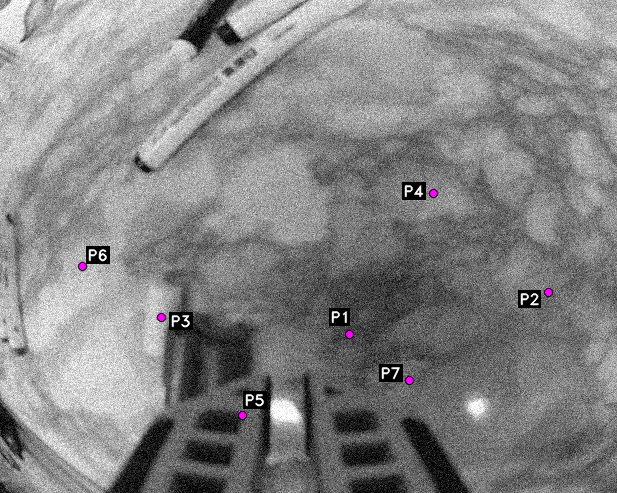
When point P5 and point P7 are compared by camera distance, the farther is point P7.
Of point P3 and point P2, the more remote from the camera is point P3.
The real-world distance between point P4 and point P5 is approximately 95 millimetres.
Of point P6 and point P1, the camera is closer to point P1.
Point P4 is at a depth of 108 millimetres.
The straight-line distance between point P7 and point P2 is 62 millimetres.
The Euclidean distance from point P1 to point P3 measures 77 millimetres.
